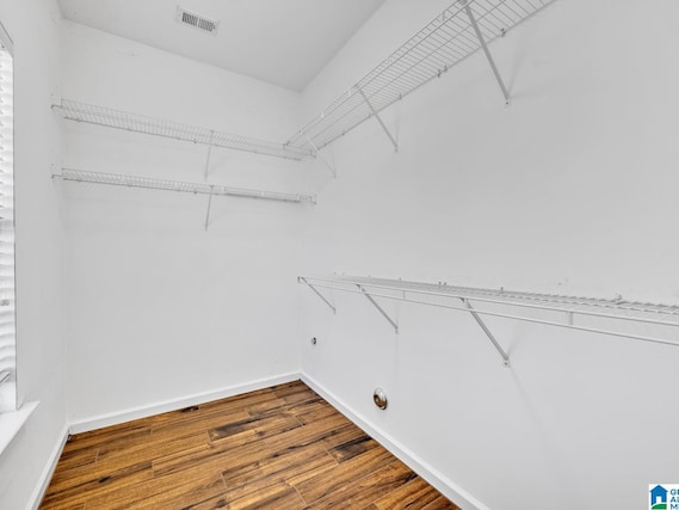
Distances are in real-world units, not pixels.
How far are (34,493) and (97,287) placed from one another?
1106 mm

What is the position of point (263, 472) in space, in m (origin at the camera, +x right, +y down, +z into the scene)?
(-0.40, 1.14, 1.64)

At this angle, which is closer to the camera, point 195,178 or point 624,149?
point 624,149

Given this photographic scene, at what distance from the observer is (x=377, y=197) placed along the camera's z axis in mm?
1910

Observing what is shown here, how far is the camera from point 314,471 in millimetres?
1652

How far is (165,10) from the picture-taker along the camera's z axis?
6.16 feet

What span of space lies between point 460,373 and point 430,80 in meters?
1.41

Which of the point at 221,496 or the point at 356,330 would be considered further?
the point at 356,330

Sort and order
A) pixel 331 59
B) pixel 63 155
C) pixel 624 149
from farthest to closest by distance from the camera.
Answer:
pixel 331 59 → pixel 63 155 → pixel 624 149

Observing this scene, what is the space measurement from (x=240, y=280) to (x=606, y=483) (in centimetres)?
230

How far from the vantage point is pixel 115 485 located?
1.53 meters

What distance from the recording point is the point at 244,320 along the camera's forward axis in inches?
100

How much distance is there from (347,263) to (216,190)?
3.72 ft

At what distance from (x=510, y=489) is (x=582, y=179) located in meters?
1.19

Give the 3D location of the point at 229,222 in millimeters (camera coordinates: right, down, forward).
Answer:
(-872, -257, 2475)

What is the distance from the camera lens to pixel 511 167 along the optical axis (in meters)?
1.23

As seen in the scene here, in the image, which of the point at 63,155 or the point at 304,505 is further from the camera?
the point at 63,155

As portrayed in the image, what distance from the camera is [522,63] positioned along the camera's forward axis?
3.93 ft

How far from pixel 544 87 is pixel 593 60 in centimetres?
14

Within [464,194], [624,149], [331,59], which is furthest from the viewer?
[331,59]

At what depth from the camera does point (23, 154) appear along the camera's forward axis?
1275mm

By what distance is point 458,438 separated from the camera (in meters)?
1.45

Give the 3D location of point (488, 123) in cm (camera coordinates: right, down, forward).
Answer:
(62, -54, 131)
